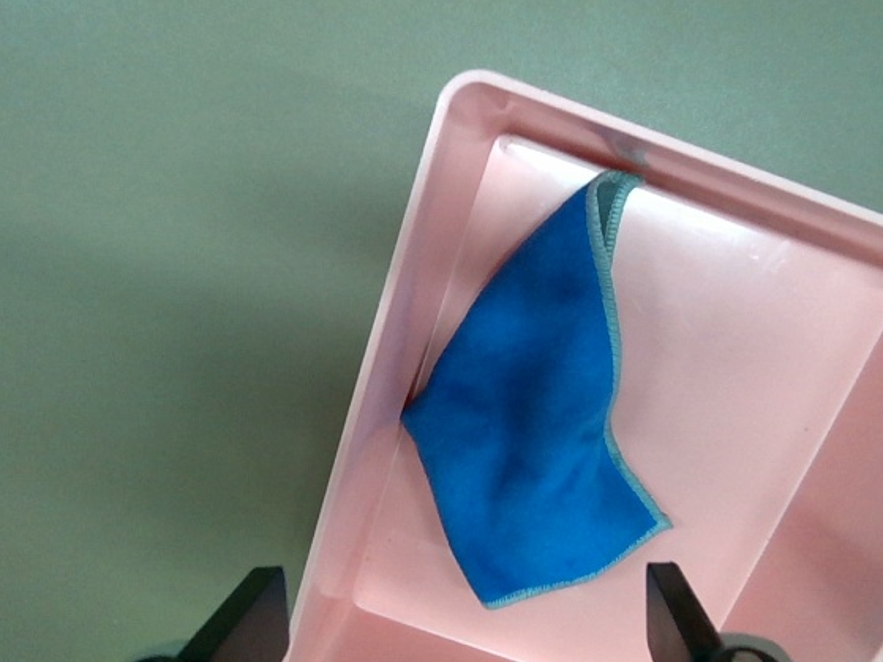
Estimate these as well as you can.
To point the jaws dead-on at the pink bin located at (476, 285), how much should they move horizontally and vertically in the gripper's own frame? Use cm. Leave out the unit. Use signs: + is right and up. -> (-0.5, 7.5)
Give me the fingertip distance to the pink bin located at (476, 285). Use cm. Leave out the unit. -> 18.6
